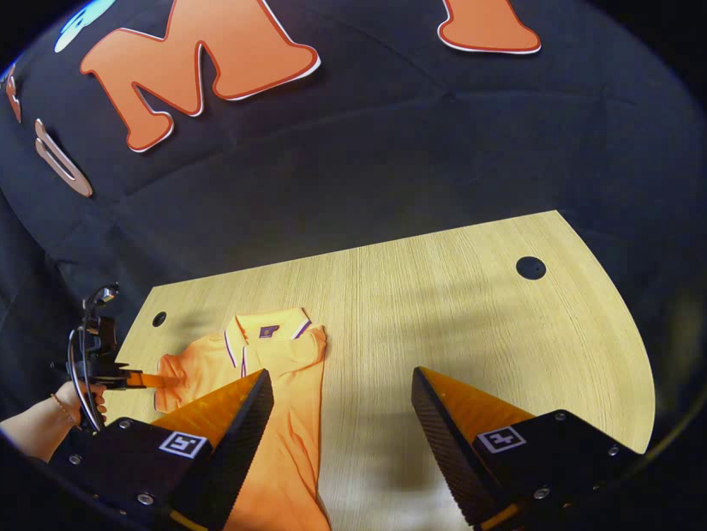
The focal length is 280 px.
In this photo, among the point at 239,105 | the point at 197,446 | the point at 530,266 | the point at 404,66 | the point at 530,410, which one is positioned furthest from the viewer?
the point at 530,266

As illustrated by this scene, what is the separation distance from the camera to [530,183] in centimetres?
39.5

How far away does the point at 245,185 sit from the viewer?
41.6 cm

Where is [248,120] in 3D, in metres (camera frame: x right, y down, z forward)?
(-0.144, -0.231, 0.315)

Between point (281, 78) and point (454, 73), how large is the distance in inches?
8.81

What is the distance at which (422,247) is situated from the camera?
50.1cm

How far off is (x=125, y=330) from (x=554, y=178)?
127.6 cm

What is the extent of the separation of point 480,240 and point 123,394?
856mm

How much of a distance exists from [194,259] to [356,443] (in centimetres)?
57.0

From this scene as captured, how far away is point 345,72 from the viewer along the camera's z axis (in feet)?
0.866

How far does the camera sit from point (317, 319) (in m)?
0.452

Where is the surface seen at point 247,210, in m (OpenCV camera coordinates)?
(-0.192, -0.113, 0.464)

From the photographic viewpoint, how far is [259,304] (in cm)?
51.6

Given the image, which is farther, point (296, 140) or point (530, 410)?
point (296, 140)

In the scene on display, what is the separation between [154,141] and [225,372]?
1.520ft

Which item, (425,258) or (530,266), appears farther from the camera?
(425,258)

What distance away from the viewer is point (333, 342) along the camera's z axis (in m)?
0.401

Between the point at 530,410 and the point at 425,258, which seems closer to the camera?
the point at 530,410

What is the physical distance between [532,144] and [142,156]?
654mm

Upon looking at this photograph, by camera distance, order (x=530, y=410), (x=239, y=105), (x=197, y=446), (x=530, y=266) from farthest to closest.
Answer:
(x=530, y=266), (x=239, y=105), (x=530, y=410), (x=197, y=446)

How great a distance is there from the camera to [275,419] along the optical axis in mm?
310

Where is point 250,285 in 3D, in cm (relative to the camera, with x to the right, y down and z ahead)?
(-22.1, 4.9, 56.4)

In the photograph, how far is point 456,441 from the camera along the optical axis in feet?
0.242
